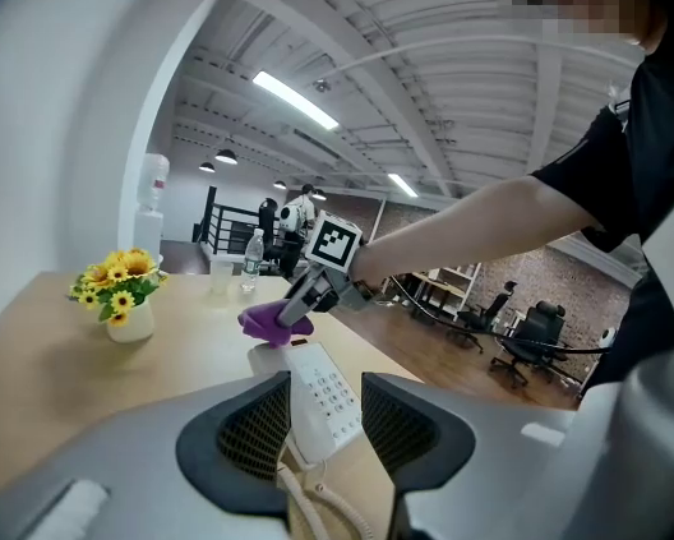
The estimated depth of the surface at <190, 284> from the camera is 1.9 ft.
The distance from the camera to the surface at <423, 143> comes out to 8.4 ft.
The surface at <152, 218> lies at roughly 3.7 ft from the camera.
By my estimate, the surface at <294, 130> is 11.5 ft from the camera.
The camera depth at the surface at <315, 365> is 1.1 ft.
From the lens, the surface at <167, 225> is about 12.9 ft away.
